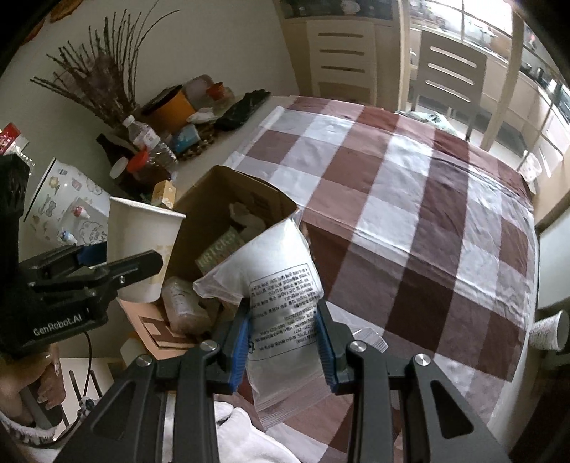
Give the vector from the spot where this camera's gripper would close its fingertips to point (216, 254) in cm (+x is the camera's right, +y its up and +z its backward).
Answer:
(-8.9, 2.6, -16.2)

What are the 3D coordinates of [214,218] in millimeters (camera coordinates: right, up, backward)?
(-102, 43, -322)

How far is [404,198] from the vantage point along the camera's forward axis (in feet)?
1.173

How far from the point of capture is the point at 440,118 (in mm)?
774

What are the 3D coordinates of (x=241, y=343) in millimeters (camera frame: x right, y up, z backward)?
(-16, -40, -82)

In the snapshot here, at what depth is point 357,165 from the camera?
1.347 ft

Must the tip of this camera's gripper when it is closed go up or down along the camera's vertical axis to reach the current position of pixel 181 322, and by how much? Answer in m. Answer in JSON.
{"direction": "down", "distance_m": 0.066}

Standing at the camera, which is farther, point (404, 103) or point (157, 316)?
point (404, 103)

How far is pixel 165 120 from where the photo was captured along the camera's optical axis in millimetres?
548

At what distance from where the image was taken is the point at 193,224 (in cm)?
29.4

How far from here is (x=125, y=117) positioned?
1.350 feet

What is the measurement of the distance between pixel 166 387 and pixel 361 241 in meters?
0.345

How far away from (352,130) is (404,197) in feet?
0.717

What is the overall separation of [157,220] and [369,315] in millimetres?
303

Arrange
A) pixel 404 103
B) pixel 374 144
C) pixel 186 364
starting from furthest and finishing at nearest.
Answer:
pixel 404 103 > pixel 374 144 > pixel 186 364

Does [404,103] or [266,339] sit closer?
[266,339]

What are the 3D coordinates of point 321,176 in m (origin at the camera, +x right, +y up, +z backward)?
(0.081, 0.141, -0.420)

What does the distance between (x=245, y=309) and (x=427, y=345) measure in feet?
1.026

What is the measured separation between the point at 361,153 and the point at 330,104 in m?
0.221

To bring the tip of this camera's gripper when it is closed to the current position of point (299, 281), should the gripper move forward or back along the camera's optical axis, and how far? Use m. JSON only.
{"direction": "back", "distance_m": 0.021}

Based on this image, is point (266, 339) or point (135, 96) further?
point (135, 96)

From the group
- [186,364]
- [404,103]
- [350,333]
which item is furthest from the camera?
[404,103]

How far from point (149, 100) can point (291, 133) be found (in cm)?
54.2

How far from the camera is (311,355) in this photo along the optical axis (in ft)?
0.336

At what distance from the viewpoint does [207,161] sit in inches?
21.12

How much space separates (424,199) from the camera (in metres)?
0.346

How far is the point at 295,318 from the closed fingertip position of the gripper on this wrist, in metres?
0.027
